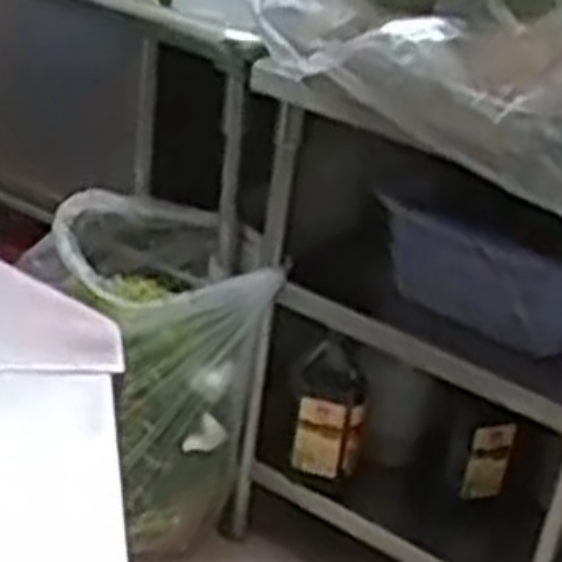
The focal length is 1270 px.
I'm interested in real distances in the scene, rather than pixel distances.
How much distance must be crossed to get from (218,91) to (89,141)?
1.172 feet

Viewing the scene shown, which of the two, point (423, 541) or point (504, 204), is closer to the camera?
point (504, 204)

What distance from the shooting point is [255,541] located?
1.98 m

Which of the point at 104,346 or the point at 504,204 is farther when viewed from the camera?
the point at 504,204

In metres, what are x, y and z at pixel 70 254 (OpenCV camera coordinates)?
(-0.308, -0.039, 1.855)

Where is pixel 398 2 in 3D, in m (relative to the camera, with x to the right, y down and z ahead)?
(0.130, -0.311, 1.458)

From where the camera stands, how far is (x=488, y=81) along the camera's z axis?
1.38 meters

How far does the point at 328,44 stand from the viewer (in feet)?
4.75

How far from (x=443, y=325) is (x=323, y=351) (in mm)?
219

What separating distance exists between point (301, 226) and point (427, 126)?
403mm

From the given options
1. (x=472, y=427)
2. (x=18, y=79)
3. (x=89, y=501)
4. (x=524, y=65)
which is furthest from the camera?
(x=18, y=79)

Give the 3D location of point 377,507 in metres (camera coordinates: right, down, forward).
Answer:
(0.143, 0.337, 1.876)

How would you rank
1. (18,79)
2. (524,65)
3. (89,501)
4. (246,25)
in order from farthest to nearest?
(18,79)
(246,25)
(524,65)
(89,501)

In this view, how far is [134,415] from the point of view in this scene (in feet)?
6.01

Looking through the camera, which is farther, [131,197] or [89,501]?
[131,197]

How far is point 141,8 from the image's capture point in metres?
1.73

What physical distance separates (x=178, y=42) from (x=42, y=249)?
1.291 ft

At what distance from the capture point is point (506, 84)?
4.524 ft

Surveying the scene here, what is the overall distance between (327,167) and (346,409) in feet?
1.15

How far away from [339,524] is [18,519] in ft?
3.21

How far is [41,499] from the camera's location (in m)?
0.98

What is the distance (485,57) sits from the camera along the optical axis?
1.38 meters

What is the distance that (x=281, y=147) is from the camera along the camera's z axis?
5.562 ft
